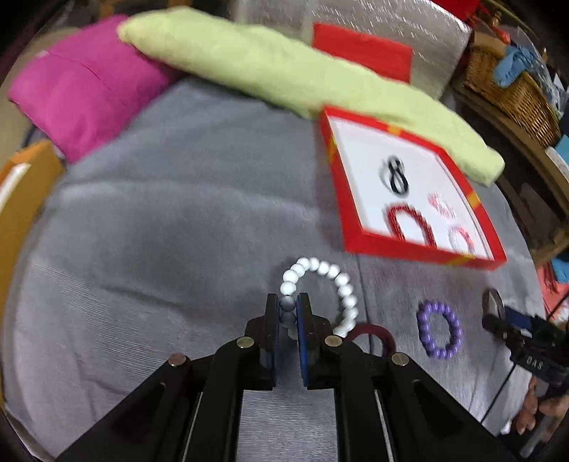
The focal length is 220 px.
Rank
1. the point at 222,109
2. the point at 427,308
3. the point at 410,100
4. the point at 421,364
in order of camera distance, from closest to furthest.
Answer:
the point at 421,364 < the point at 427,308 < the point at 222,109 < the point at 410,100

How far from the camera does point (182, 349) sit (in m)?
0.111

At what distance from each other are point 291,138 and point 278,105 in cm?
9.9

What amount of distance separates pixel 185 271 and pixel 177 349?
0.178 feet

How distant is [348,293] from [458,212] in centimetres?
25.0

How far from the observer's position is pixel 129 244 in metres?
0.141

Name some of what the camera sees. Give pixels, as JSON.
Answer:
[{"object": "purple bead bracelet", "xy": [440, 329]}]

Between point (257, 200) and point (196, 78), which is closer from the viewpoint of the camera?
point (257, 200)

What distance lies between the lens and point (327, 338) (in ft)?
0.258

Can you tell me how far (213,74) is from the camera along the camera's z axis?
245mm

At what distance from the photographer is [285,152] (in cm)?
24.0

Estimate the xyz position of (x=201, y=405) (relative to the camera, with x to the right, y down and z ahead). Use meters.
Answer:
(-0.023, 0.044, 0.044)

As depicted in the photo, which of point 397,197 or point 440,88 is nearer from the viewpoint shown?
point 397,197

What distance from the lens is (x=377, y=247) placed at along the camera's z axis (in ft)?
0.530

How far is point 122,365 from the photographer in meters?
0.095

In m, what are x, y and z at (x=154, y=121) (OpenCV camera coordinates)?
(-0.187, -0.178, 0.238)

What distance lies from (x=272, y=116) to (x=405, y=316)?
30.9 centimetres

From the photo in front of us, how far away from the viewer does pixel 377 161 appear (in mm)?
263
